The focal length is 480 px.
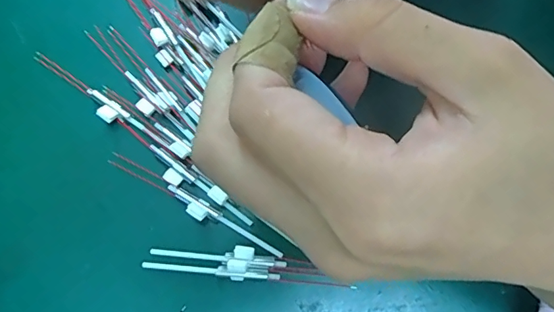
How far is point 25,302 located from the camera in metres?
0.209

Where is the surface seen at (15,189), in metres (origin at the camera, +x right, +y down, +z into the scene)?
(-0.122, 0.016, 0.222)

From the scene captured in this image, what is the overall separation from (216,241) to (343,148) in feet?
0.413

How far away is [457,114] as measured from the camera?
4.35 inches

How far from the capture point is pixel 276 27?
0.123 m

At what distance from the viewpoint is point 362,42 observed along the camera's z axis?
0.118 meters

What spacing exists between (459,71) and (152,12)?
17.5 cm

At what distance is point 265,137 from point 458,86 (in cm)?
4.7

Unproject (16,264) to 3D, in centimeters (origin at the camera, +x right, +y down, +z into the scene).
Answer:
(-11.7, 4.9, 21.3)

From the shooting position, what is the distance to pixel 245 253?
0.672 feet

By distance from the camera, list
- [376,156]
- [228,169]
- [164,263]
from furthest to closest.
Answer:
[164,263], [228,169], [376,156]

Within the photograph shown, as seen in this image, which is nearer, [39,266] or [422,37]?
[422,37]

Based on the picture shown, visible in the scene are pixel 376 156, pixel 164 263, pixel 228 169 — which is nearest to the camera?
pixel 376 156

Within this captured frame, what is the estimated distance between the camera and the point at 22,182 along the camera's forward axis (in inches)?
8.76

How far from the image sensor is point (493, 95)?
0.106m

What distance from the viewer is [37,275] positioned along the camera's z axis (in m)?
0.213

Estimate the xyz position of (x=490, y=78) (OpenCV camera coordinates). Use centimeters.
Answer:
(4.8, -1.7, 10.7)

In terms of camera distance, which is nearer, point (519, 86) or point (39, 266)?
point (519, 86)

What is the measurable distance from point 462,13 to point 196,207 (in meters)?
0.188

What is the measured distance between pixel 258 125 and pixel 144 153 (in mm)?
131

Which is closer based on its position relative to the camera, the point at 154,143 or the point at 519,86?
the point at 519,86

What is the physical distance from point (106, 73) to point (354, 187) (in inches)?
7.02

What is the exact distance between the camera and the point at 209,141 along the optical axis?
0.408 feet
